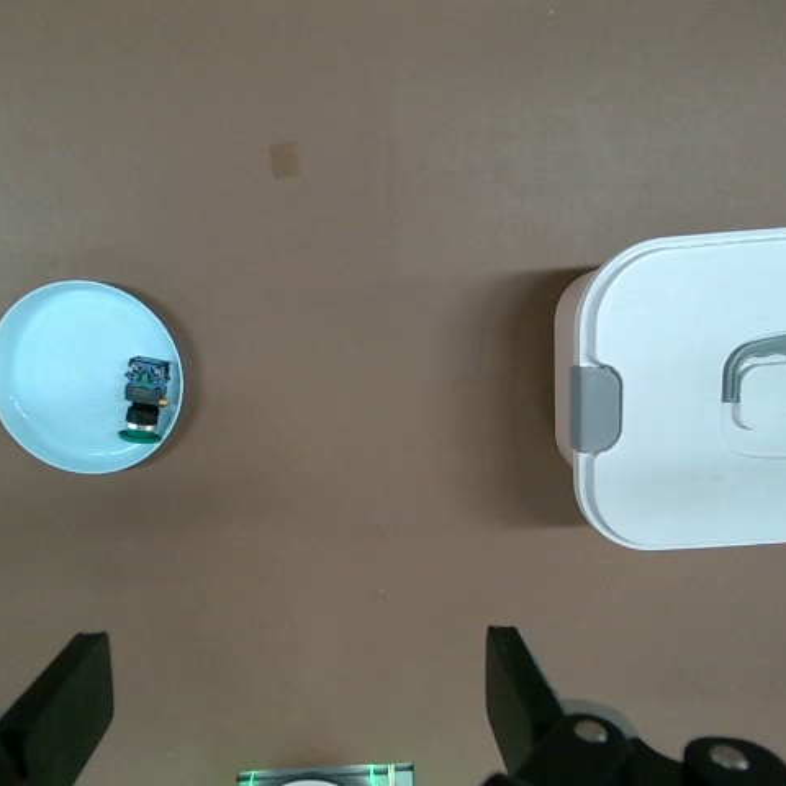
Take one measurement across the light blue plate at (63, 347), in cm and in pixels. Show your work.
Actual size ≈ 18.3 cm
Opposite edges: (85, 282), (85, 472)
Size in the image = 472 - 282 = 190 px
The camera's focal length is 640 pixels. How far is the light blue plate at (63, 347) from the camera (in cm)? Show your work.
Distance from the camera = focal length * actual size / size in the image = 640 * 18.3 / 190 = 61.6 cm
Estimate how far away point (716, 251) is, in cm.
44.3
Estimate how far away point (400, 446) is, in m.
0.63
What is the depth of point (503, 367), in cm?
61.6
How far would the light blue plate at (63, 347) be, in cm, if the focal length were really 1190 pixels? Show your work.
Distance from the camera = focal length * actual size / size in the image = 1190 * 18.3 / 190 = 114.6 cm
